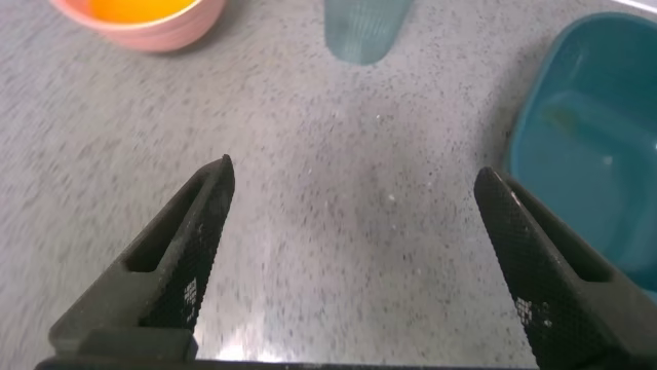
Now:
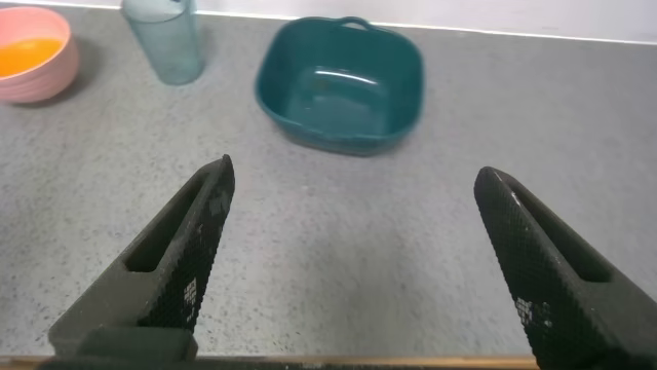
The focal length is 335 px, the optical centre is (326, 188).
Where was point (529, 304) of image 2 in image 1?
on the gripper
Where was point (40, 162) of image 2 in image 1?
[157, 151]
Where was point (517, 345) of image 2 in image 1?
out of view
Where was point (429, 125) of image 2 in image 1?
out of view
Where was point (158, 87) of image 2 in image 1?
[324, 60]
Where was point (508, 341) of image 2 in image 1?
out of view
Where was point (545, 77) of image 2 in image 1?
out of view
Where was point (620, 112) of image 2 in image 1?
out of view
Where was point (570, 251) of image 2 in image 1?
on the gripper
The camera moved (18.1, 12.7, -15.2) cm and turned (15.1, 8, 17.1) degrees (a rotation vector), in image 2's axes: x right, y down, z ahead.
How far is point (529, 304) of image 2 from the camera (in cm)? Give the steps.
Match in image 1: it moves with the camera, so can't triangulate
Estimated depth ≈ 9.0 cm
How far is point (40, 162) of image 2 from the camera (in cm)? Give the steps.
Match in image 1: (157, 151)
Lens distortion: small
Corrected for the turn = (157, 151) rotated by (-15.1, -8, -17.1) degrees = (98, 305)
Parallax in y = 305 − 162 = 143 px
Pixels from centre = 305 − 188 = 117 px
Depth = (focal length × move down − pixels from centre × move ahead) ÷ parallax = (335 × 12.7 − 117 × (-15.2)) ÷ 143 = (4254.5 − (-1778.4)) ÷ 143 = 6032.9 ÷ 143 = 42.2 cm
